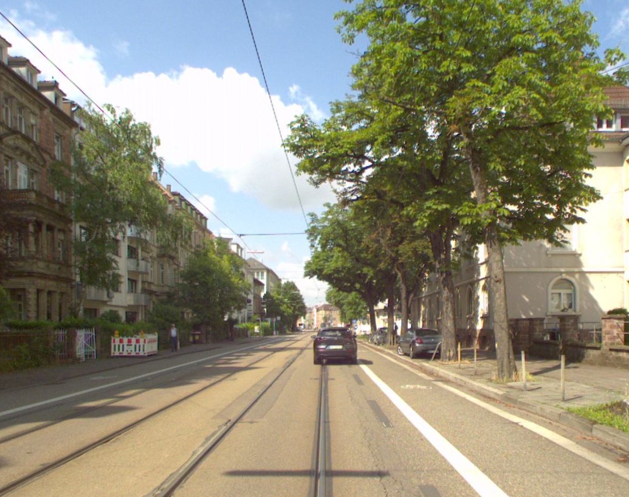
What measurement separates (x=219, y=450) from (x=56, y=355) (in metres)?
17.4

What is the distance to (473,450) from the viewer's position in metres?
6.33

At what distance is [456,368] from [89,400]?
455 inches

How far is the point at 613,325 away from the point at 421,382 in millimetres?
6596

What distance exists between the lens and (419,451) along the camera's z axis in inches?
244

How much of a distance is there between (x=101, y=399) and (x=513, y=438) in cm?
866

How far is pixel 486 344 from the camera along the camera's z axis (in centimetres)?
2869

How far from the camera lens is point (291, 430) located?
7.56 meters

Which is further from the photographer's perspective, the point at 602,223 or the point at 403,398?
the point at 602,223

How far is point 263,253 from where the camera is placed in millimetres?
51589

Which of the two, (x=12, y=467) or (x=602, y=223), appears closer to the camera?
(x=12, y=467)

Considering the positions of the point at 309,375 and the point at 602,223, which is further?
the point at 602,223

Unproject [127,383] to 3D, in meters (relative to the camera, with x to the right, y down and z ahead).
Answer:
(-5.41, 3.86, 14.95)

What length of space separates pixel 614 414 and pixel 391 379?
28.2 feet

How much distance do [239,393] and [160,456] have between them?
20.1 feet

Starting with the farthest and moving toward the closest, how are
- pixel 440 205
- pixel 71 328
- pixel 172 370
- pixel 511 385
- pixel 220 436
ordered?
pixel 71 328
pixel 172 370
pixel 440 205
pixel 511 385
pixel 220 436

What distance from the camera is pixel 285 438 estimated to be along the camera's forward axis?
6954 millimetres

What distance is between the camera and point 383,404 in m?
10.2

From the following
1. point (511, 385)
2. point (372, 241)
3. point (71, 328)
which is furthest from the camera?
point (372, 241)

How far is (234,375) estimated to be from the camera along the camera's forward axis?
16761 millimetres

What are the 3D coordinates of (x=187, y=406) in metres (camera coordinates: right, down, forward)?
(-2.52, 3.08, 10.12)

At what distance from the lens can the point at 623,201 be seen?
1049 inches

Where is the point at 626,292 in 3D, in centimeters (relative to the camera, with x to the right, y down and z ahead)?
(1542, 219, 2597)
